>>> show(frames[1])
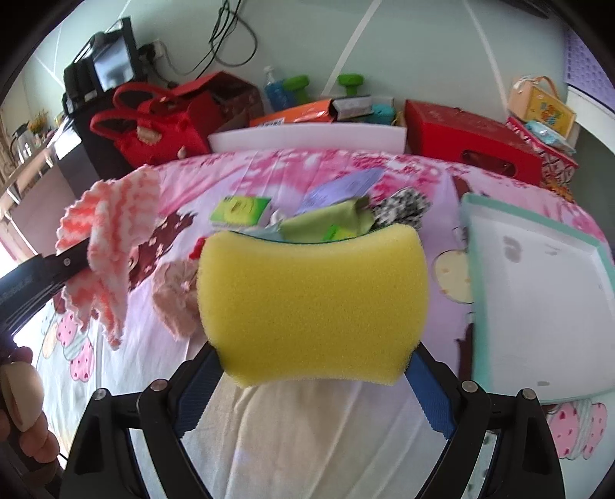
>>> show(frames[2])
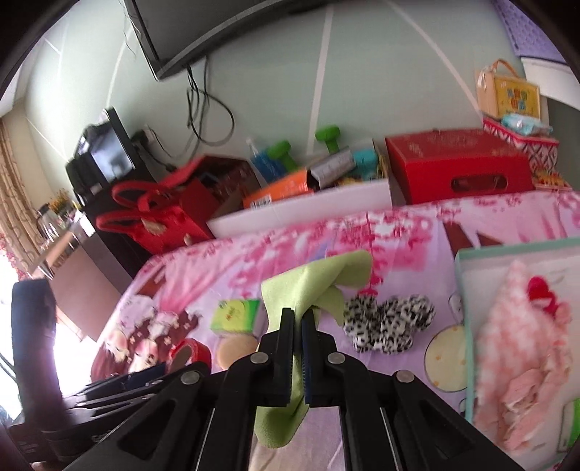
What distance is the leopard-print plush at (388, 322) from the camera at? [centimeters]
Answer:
Looks like 15.6 centimetres.
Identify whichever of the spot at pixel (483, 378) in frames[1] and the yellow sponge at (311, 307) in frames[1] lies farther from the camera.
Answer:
The farther one is the spot at pixel (483, 378) in frames[1].
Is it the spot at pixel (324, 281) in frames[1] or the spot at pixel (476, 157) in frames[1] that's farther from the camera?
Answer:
the spot at pixel (476, 157) in frames[1]
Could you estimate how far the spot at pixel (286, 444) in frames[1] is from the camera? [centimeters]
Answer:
The spot at pixel (286, 444) in frames[1] sits about 12.8 centimetres away.
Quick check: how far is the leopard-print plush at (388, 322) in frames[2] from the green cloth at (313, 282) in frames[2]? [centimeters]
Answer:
8.0 centimetres
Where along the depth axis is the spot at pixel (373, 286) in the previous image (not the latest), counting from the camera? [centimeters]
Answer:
9.0 centimetres or so.
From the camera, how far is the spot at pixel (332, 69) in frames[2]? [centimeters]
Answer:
About 44.5 centimetres.
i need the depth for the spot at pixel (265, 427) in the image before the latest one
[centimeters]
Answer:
Maybe 13.6 centimetres.
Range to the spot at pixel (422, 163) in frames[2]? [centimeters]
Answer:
It's roughly 34.1 centimetres from the lens.
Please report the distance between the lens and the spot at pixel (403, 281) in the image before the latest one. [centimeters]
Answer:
I'd say 8.9 centimetres.
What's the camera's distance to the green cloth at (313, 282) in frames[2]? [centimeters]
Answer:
Around 12.1 centimetres.
